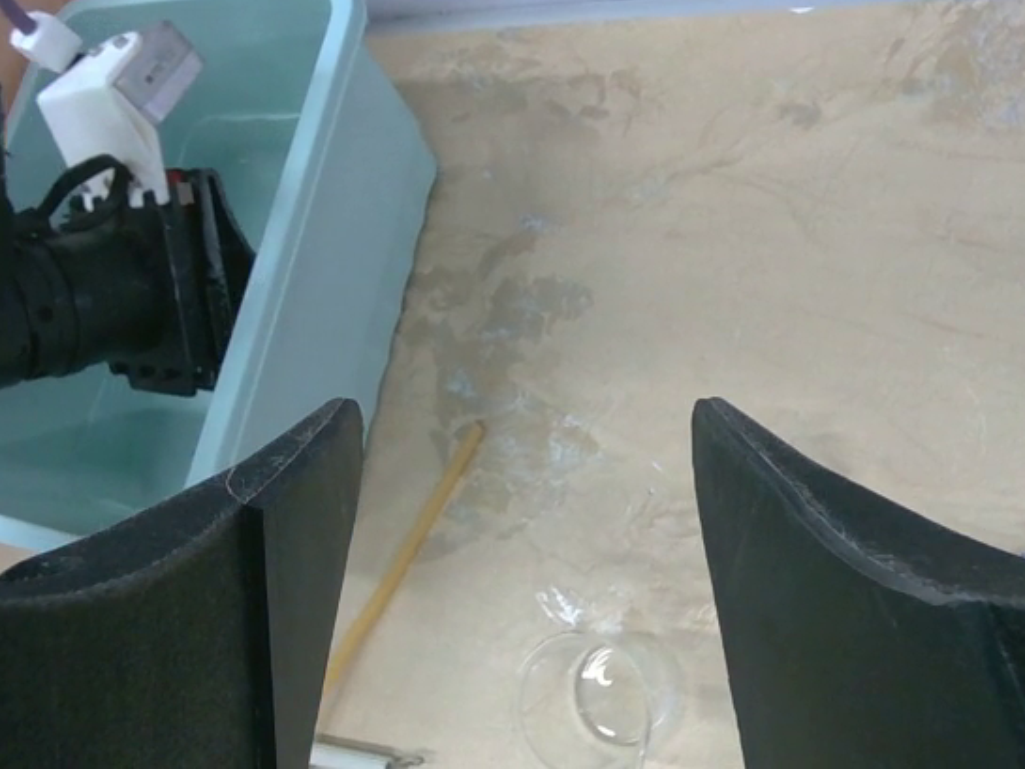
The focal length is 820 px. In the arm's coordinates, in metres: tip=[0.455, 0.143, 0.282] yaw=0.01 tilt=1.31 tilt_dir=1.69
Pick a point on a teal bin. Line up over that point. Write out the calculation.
Teal bin: pixel (23, 467)
Spot straight below the gripper: (731, 567)
Gap right in the image: about -0.364 m
Gap up in the image: about 0.056 m
Image right, in the arm's axes = (cos(yaw), sin(yaw)) = (cos(0.01), sin(0.01)) = (1.000, 0.010)
Image up, in the arm's axes = (-sin(yaw), cos(yaw)) = (-0.010, 1.000)
Move = gap right * image right + gap up * image up = -0.364 * (1.000, 0.010) + 0.056 * (-0.010, 1.000) = (-0.365, 0.052) m
New position = tip + move = (0.455, 0.143) + (-0.365, 0.052) = (0.090, 0.195) m
Distance to move = sqrt((-0.365)^2 + 0.052^2) = 0.369 m
Lined up to begin with (within 0.02 m)? 0.369 >= 0.02, so no
